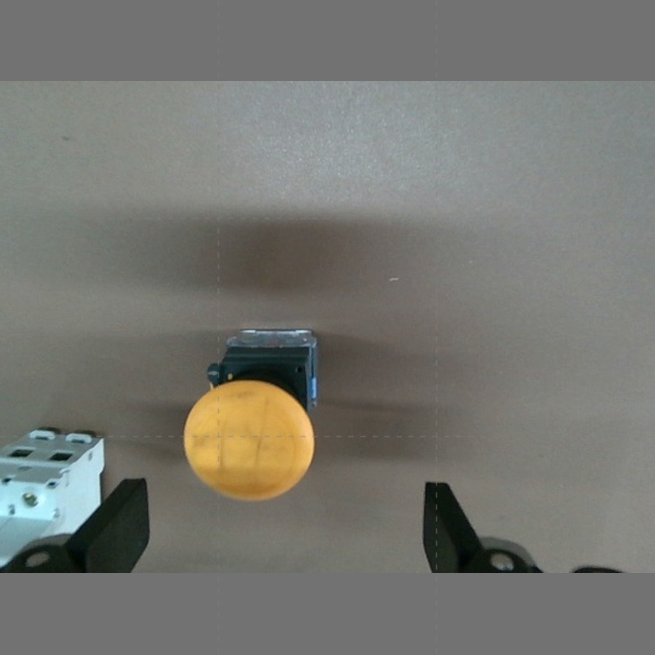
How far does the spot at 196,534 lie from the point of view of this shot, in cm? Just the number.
23.4

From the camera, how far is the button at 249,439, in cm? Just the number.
13.5

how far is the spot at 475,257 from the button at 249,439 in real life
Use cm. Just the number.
12.5

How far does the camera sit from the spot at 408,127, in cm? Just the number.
18.8

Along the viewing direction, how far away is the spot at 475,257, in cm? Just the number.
20.2

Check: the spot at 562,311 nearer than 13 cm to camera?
no

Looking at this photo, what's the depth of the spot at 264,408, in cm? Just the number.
13.4

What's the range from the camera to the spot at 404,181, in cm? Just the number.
19.4

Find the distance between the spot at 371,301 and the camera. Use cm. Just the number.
20.6

